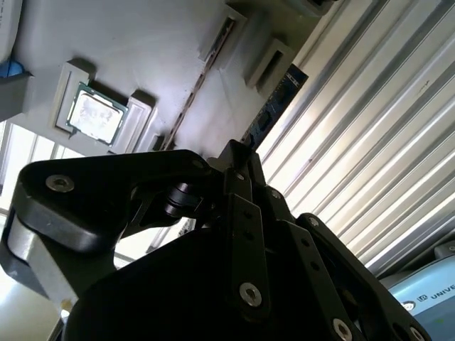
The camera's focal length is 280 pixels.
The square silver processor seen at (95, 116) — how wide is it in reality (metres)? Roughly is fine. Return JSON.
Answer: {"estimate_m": 0.03}
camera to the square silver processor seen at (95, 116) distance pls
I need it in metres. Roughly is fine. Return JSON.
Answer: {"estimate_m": 0.21}
